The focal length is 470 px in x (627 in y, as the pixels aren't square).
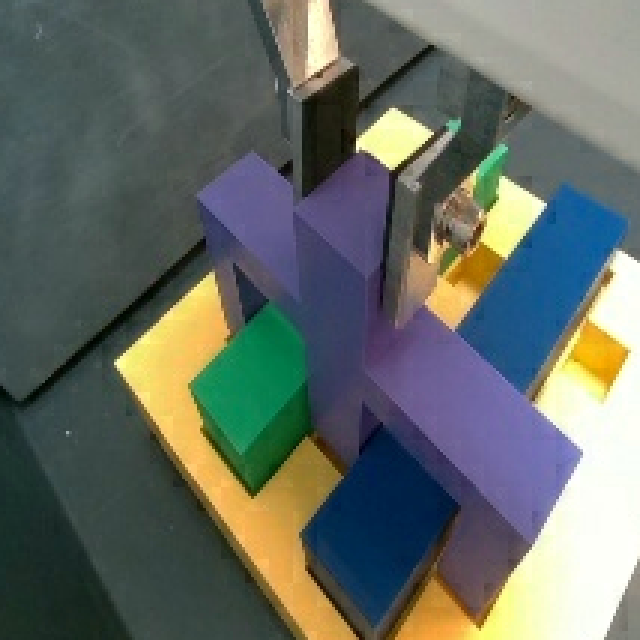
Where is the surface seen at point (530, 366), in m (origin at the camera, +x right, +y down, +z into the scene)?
(0.089, 0.015, 0.195)

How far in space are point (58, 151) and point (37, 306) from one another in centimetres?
7.7

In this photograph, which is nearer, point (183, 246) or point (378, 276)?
point (378, 276)

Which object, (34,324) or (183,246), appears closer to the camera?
(34,324)

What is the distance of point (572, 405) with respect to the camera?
8.46 inches

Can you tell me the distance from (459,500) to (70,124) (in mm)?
302

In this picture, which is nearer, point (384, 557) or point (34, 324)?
point (384, 557)

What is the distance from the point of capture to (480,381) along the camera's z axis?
0.150 metres

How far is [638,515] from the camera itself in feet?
0.615

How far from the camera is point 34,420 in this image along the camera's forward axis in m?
0.298

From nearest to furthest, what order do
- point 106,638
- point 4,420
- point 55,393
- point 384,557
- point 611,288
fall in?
point 384,557
point 106,638
point 611,288
point 4,420
point 55,393

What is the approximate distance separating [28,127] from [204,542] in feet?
0.739

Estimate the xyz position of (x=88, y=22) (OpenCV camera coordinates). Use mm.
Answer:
(-155, -149, 321)

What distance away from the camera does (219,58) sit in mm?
363

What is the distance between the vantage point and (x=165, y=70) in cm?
34.4

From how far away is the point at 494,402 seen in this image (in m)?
0.146

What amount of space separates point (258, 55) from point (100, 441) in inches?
9.77

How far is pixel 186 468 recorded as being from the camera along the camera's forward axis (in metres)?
0.215

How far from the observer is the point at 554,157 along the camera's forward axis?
15.29 inches

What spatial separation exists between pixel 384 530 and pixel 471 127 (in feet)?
0.337

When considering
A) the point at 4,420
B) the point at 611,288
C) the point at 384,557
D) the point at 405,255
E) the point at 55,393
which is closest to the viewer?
the point at 405,255

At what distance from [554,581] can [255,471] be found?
0.408ft

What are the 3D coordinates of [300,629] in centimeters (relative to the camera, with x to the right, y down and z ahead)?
(-0.8, 9.1, 17.9)
